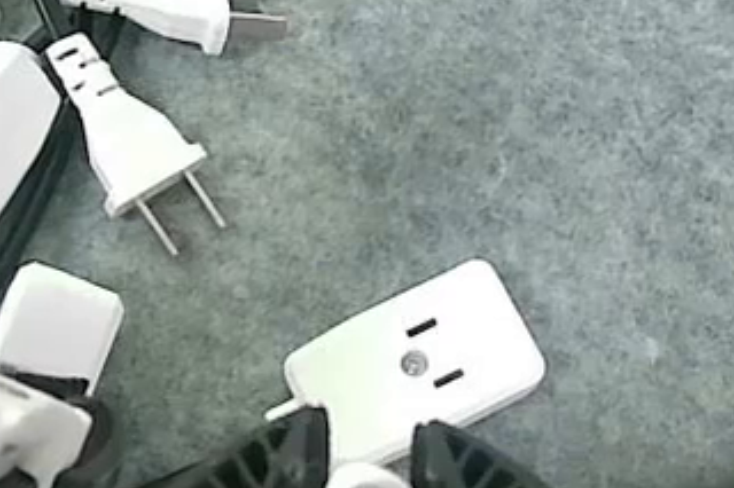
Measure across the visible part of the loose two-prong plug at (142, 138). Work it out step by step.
Physical size ≈ 2.0 cm
Edges: (88, 159), (174, 126)
Size in the image = sqrt((174 - 88)^2 + (159 - 126)^2) = 92 px
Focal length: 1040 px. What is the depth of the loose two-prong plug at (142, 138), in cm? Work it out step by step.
Distance = focal length * physical size / size in the image = 1040 * 2.0 / 92 = 22.6 cm
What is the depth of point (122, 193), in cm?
22.6
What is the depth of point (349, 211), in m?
0.25
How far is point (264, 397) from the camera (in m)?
0.23
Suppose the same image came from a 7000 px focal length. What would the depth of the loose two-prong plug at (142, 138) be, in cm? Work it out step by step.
Distance = focal length * physical size / size in the image = 7000 * 2.0 / 92 = 152.2 cm
